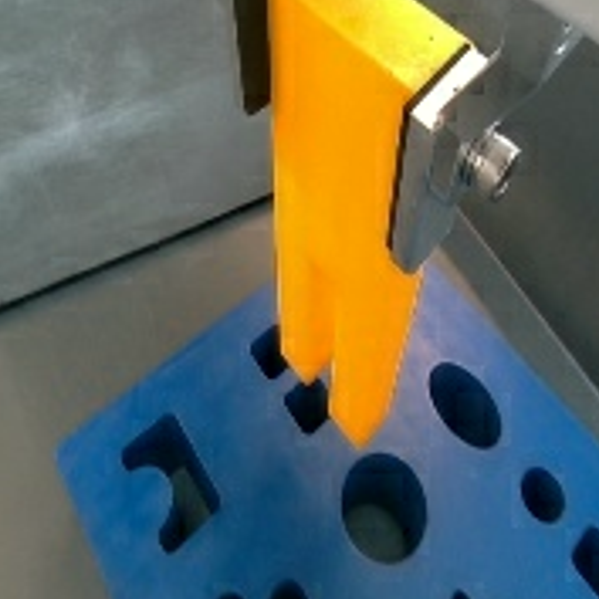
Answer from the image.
Along the optical axis, the point at column 363, row 211 is offset behind the point at column 336, row 55 by 0.021 metres.
The point at column 116, row 120 is at a depth of 0.388 metres.
The z-distance from the camera to the point at column 482, row 512 is 0.265 metres.
